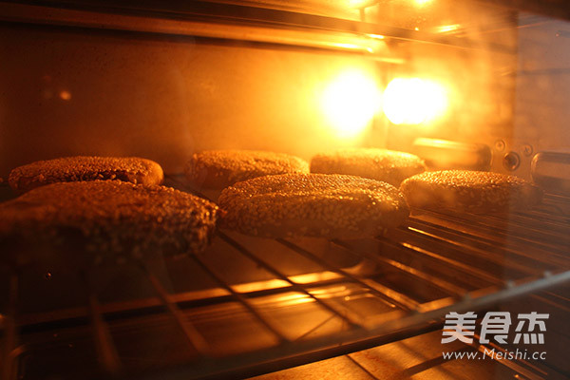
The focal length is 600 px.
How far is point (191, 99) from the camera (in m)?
0.383
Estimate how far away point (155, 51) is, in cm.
36.8
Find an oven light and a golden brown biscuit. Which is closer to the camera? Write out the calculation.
Oven light: pixel (413, 101), depth ≈ 43.3 cm
Golden brown biscuit: pixel (312, 206), depth ≈ 29.9 cm
Depths: 29.9 < 43.3
Closer to the camera: golden brown biscuit
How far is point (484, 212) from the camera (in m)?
0.339
